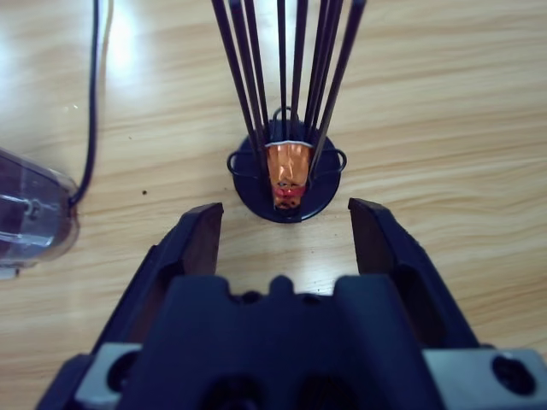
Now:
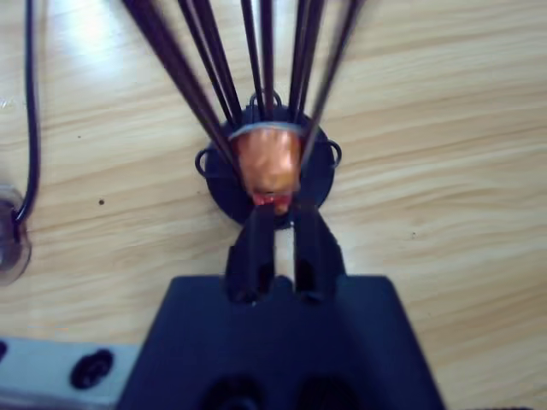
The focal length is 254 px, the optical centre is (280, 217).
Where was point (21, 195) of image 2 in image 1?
[76, 183]
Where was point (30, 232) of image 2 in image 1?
[80, 215]
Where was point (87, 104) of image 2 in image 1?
[138, 113]
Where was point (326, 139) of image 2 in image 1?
[333, 148]
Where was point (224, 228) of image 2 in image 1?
[245, 220]
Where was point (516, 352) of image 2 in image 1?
[503, 344]
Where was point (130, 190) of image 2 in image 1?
[168, 183]
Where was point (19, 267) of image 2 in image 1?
[66, 244]
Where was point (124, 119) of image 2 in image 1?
[168, 126]
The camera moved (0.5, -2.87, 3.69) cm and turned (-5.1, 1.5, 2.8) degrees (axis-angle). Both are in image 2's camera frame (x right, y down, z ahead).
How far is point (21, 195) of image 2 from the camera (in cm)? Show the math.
In image 1: (76, 183)
Lens distortion: too large to triangulate
Estimated depth: about 21.9 cm
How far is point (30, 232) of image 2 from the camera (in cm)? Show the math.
In image 1: (80, 215)
Lens distortion: too large to triangulate
Estimated depth: about 21.6 cm
